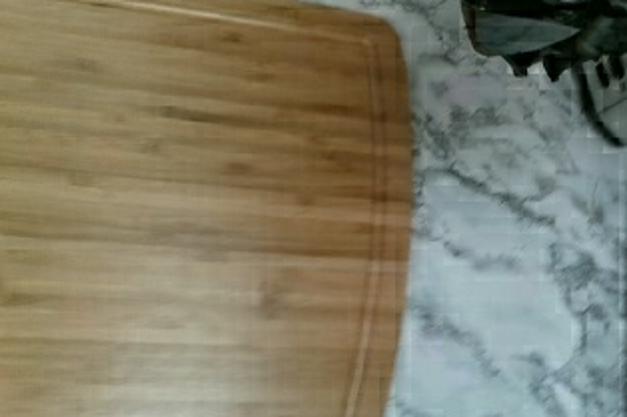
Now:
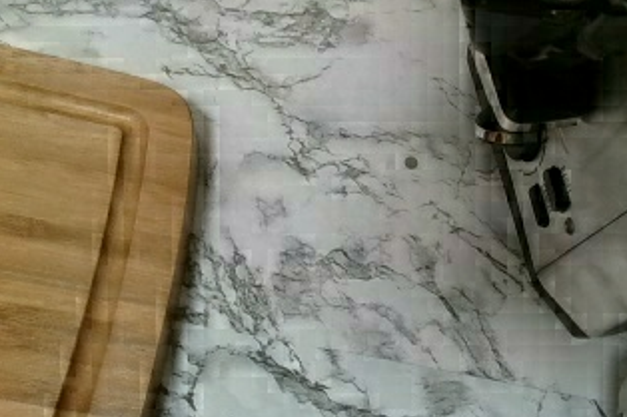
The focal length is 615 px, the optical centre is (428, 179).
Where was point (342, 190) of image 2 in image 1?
[476, 73]
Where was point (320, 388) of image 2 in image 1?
[483, 184]
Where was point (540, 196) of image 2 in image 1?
[603, 70]
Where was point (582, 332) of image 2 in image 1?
[622, 143]
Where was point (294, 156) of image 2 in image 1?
[445, 54]
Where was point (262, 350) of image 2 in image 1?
[450, 167]
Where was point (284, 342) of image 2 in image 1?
[461, 162]
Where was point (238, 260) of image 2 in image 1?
[429, 119]
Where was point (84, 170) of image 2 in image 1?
[350, 74]
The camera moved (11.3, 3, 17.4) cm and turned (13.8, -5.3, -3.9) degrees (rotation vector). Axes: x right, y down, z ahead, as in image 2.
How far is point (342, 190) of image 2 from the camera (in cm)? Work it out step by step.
In image 1: (476, 73)
Lens distortion: small
With the camera's turn undone = (476, 73) rotated by (-13.8, 5.3, 3.9) degrees = (535, 227)
Parallax in x = 535 - 342 = 193 px
Pixels from centre = 535 - 428 = 107 px
Depth = (focal length · move right - pixels from centre · move ahead) / parallax = (615 · 11.3 - 107 · 17.4) / 193 = (6949.5 - 1861.8) / 193 = 5087.7 / 193 = 26.4 cm
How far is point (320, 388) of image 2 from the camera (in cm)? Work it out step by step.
In image 1: (483, 184)
Lens distortion: small
With the camera's turn undone = (483, 184) rotated by (-13.8, 5.3, 3.9) degrees = (538, 342)
Parallax in x = 538 - 320 = 218 px
Pixels from centre = 538 - 428 = 110 px
Depth = (focal length · move right - pixels from centre · move ahead) / parallax = (615 · 11.3 - 110 · 17.4) / 218 = (6949.5 - 1914) / 218 = 5035.5 / 218 = 23.1 cm
